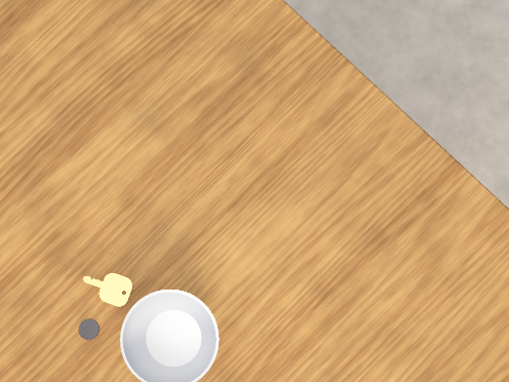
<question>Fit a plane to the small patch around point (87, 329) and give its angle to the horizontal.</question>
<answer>0 deg.</answer>
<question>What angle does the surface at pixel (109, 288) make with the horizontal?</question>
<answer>0 deg.</answer>
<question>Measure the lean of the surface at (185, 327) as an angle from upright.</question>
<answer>90 deg.</answer>
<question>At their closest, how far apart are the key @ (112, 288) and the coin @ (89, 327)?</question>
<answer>20 mm.</answer>
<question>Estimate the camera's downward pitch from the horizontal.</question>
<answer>78 deg.</answer>
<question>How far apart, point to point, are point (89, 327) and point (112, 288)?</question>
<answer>41 mm.</answer>
